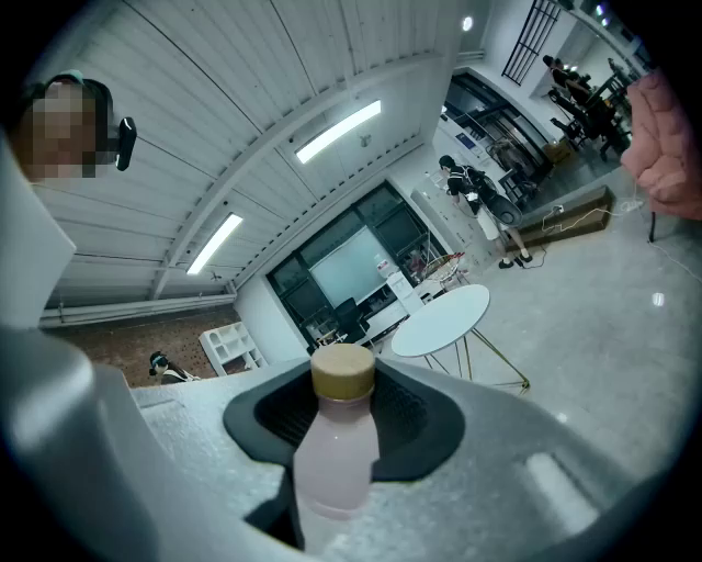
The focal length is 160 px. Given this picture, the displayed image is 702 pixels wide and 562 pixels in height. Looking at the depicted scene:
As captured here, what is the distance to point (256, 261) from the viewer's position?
3.41 m

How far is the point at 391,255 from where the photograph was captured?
3258mm

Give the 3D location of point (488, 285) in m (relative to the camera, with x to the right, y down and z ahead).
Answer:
(1.849, 0.119, 1.805)

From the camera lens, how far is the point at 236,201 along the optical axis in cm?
189.6

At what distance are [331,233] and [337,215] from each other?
1.345ft

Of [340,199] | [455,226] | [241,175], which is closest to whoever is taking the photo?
[241,175]

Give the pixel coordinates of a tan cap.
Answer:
(342, 374)

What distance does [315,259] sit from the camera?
365.8cm

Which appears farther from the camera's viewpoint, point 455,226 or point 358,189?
point 358,189

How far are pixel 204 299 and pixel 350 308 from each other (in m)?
2.80

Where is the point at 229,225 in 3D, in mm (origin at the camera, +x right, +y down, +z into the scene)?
(-1457, -633, 1749)

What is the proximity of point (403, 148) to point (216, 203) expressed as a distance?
11.449 feet

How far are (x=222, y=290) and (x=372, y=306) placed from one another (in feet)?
11.78

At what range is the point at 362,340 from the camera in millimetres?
3032

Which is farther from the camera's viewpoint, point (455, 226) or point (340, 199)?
point (340, 199)

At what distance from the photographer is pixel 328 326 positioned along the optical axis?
141.21 inches

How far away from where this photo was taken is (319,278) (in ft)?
11.77

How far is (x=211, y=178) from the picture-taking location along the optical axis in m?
1.37
